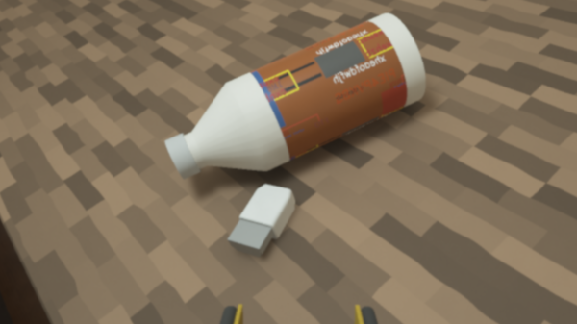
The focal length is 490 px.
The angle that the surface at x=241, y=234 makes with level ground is 0 degrees.
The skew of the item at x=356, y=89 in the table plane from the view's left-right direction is 22 degrees.
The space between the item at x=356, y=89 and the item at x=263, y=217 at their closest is 1.2 cm.
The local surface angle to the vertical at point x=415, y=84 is 1 degree.
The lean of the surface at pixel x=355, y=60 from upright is 57 degrees.
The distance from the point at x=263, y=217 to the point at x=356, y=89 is 10.5 cm.
